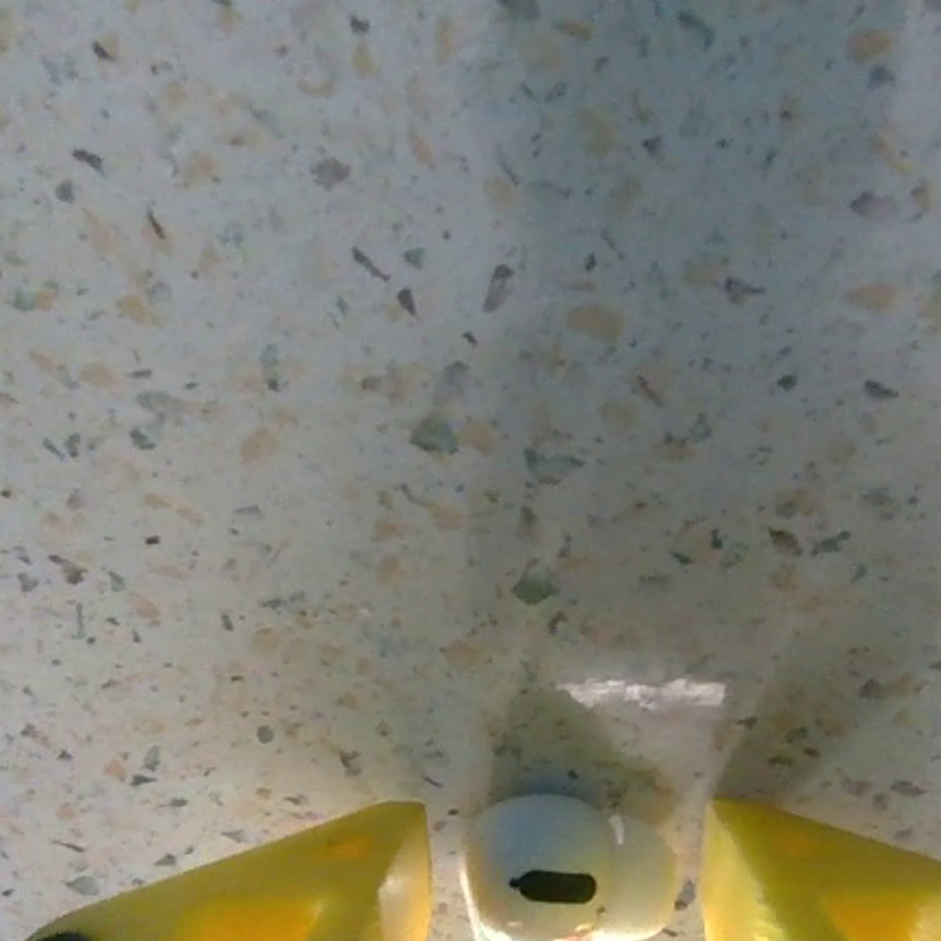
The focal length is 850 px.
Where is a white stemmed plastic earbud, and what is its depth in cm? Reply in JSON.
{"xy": [560, 877], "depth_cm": 8.4}
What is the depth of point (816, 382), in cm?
6.9
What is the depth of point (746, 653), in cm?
8.1
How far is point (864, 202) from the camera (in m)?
0.063
